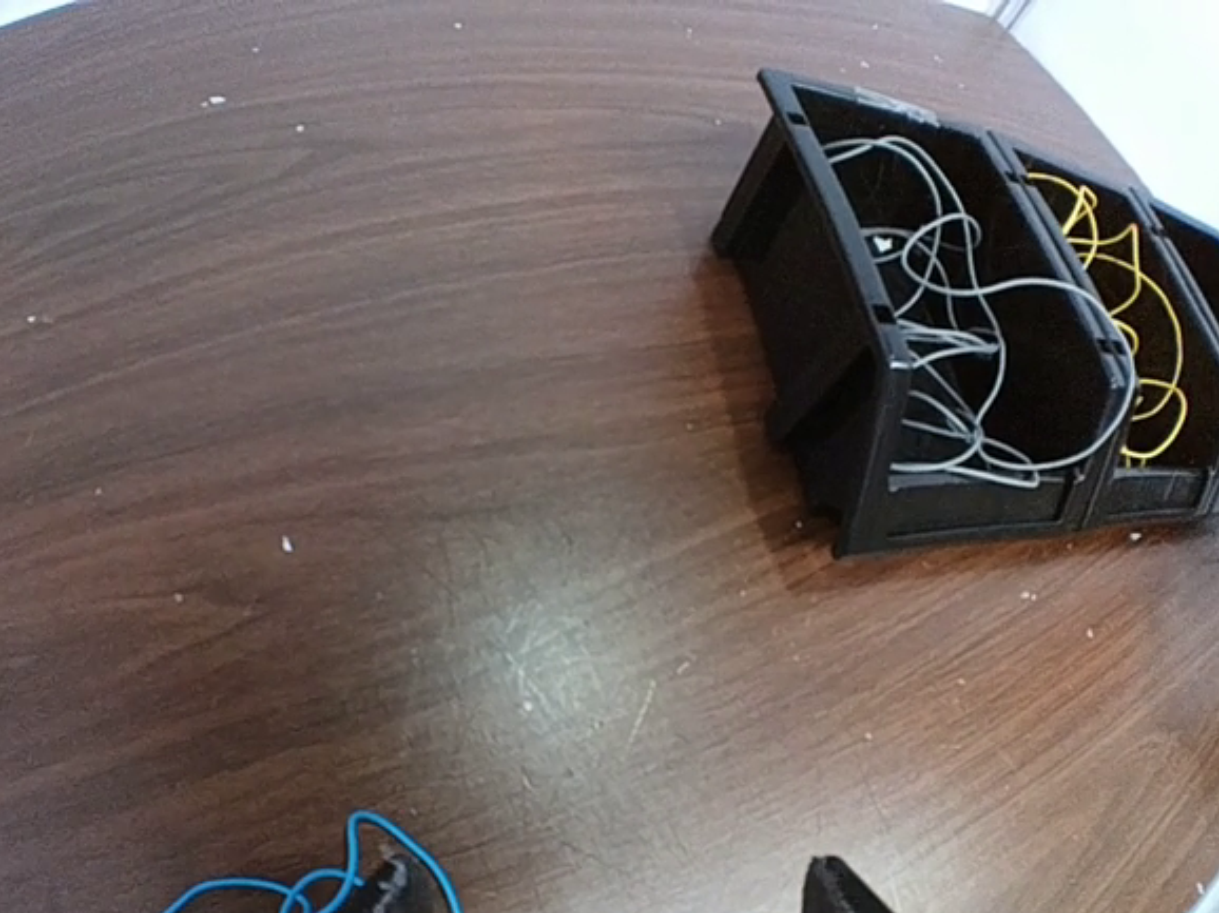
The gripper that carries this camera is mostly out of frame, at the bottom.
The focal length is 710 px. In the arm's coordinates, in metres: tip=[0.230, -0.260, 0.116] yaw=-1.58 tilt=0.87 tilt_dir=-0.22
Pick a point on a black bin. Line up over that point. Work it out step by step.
Black bin: at (1177, 483)
Spot straight below the gripper: (525, 860)
Offset right in the image ≈ 0.285 m
Offset up in the image ≈ 0.139 m
Image right, in the arm's axes = (cos(yaw), sin(yaw)) = (cos(-1.58), sin(-1.58)) = (-0.009, -1.000)
Image up, in the arm's axes = (-sin(yaw), cos(yaw)) = (1.000, -0.009)
Move = offset right * image right + offset up * image up = 0.285 * (-0.009, -1.000) + 0.139 * (1.000, -0.009) = (0.136, -0.286) m
New position = tip + move = (0.230, -0.260) + (0.136, -0.286) = (0.366, -0.546) m
Length of the move = sqrt(0.136^2 + (-0.286)^2) = 0.317 m
Lined up before moving (within 0.02 m)? 0.317 >= 0.02, so no
